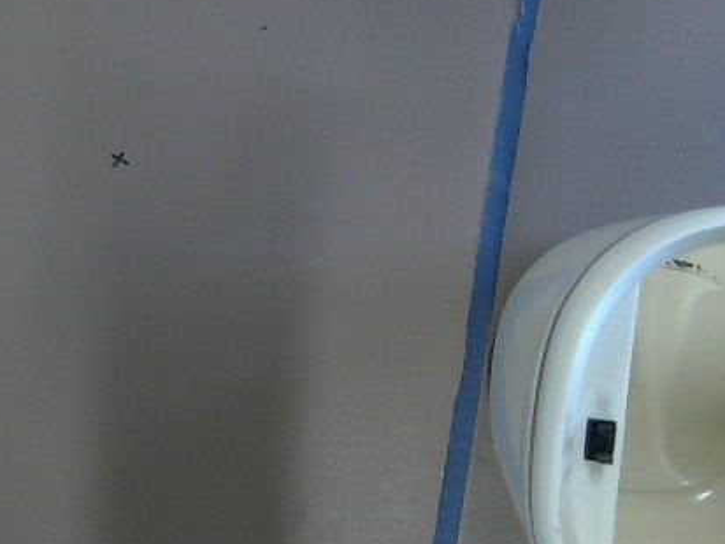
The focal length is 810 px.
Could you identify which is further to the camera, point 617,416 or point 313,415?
point 313,415

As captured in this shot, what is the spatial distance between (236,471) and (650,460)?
0.179 meters

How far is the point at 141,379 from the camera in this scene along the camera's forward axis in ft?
1.178

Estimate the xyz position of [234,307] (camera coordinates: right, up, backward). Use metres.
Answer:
(-0.057, -0.016, -0.357)

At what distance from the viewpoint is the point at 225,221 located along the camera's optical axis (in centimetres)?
35.5

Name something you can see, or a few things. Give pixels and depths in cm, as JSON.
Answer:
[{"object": "cream bowl", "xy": [694, 458], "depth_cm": 35.2}]

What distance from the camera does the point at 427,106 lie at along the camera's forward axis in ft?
1.151

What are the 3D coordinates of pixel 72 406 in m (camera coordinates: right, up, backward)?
(-0.131, -0.061, -0.360)

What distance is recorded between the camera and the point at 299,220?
0.354 meters

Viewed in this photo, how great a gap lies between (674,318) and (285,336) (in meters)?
0.165

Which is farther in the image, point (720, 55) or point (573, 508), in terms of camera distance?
point (720, 55)

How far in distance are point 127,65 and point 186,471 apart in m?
0.182

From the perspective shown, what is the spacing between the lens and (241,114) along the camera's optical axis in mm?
353

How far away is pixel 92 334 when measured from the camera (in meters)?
0.359

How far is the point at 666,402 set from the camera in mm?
350

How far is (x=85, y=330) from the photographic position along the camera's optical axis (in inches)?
14.12

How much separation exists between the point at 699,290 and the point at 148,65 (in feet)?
0.832
